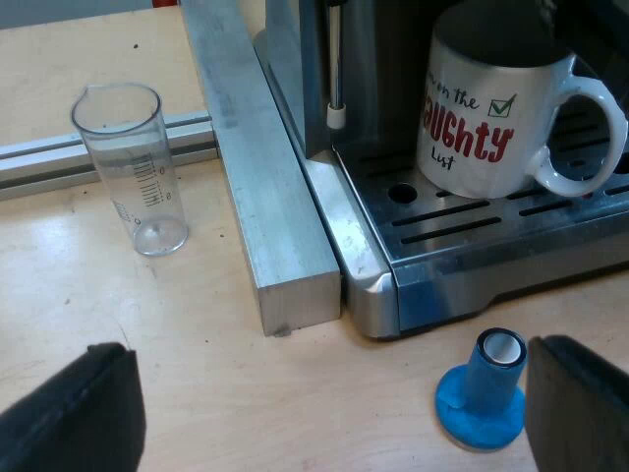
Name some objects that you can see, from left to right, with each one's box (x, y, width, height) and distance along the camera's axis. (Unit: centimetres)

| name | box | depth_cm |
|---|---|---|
| metal bar | [0, 112, 217, 88] | 46.0 |
| clear measuring cup | [71, 84, 118, 172] | 39.1 |
| metal bar | [181, 0, 160, 335] | 35.1 |
| silver espresso machine | [182, 0, 447, 338] | 37.7 |
| white mug | [417, 0, 210, 198] | 31.6 |
| blue plastic tamper | [435, 327, 92, 122] | 31.6 |

